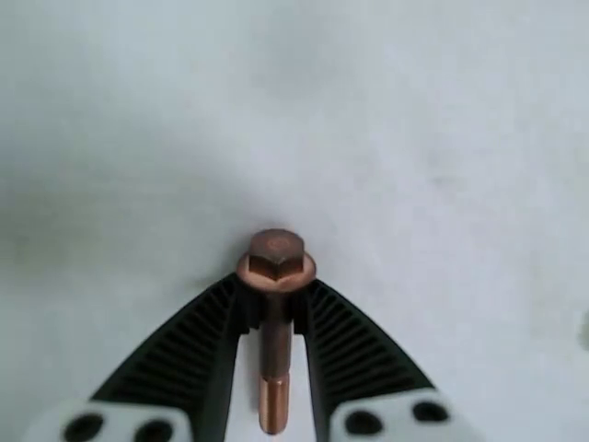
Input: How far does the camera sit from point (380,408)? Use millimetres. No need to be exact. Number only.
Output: 76
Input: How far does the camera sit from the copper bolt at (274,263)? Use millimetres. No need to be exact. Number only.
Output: 114
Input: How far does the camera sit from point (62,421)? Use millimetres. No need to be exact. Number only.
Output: 73
